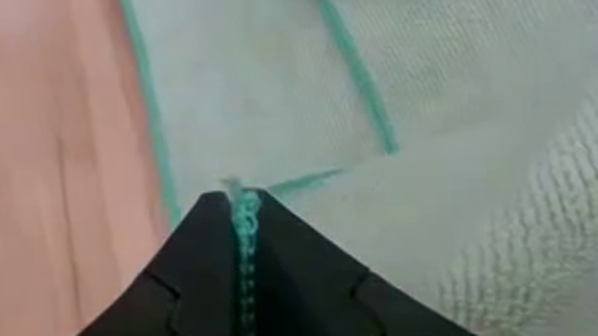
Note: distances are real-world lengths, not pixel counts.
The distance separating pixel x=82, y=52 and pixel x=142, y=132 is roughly 7.4 cm.
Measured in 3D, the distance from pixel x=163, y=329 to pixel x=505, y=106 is 20.1 cm.
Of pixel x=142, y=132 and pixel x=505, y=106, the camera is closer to pixel x=505, y=106.
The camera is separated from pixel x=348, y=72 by 27.0 cm.
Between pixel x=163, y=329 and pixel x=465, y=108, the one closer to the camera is pixel x=163, y=329.
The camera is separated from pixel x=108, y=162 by 31.7 cm.
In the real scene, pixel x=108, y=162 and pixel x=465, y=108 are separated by 17.1 cm, point to point.
